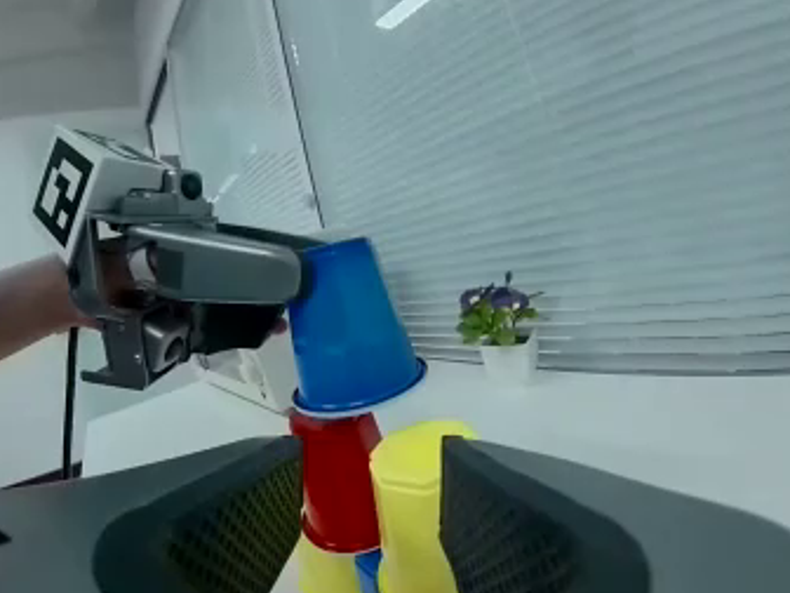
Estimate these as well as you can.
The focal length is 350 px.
How wide does the hand have to open to take the blue cup at <356, 358>?
A) 13 millimeters
B) 25 millimeters
C) 49 millimeters
C) 49 millimeters
Tell me the distance from the viewpoint to the yellow cup at <419, 589>.
A) 79 millimeters
B) 116 millimeters
B) 116 millimeters
How long does the blue cup at <356, 358> measure from end to end?
A) 74 millimeters
B) 35 millimeters
A) 74 millimeters
